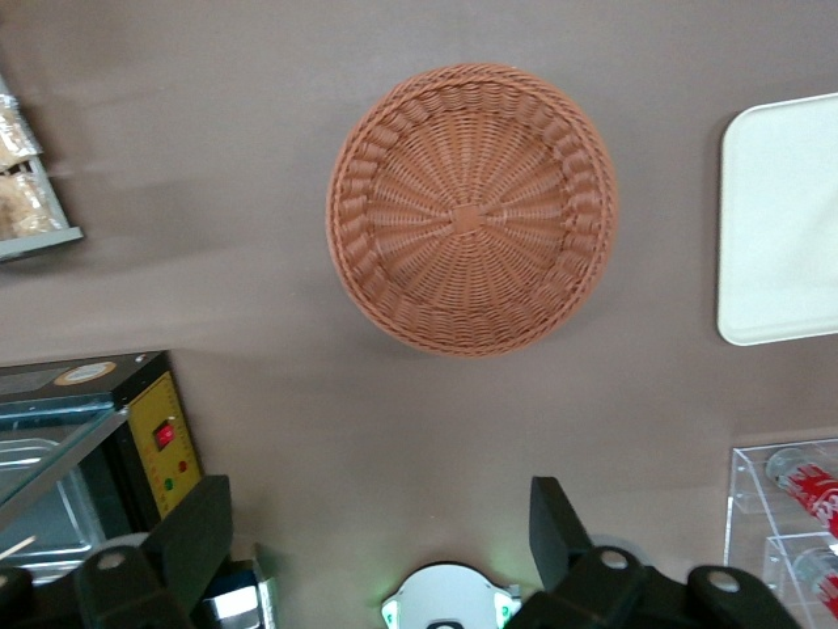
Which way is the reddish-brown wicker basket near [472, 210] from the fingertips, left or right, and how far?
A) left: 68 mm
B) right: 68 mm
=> B) right: 68 mm
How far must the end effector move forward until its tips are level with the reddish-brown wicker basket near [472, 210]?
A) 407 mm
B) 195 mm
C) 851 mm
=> A) 407 mm
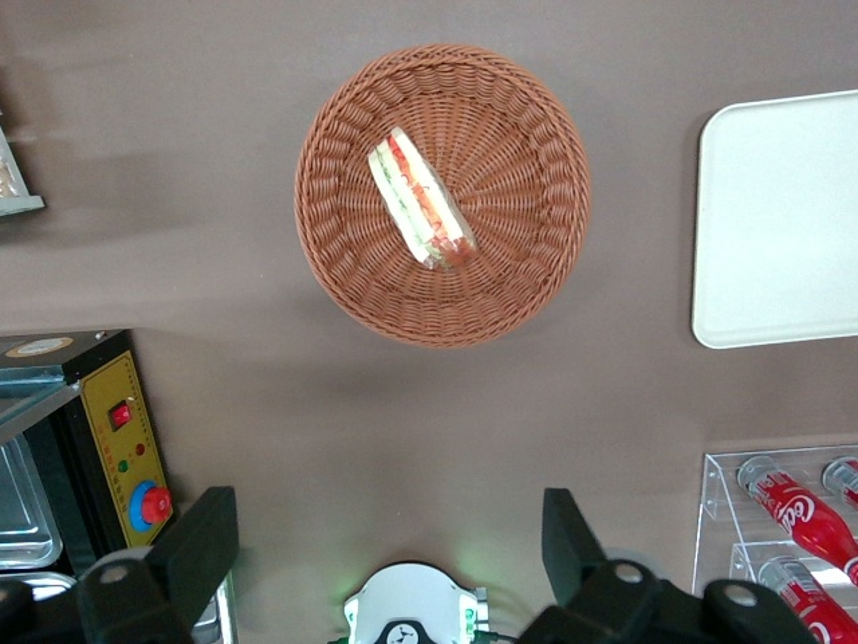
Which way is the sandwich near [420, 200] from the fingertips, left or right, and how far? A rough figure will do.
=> Right: 3 mm
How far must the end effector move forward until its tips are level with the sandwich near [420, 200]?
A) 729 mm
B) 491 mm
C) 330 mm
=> C) 330 mm
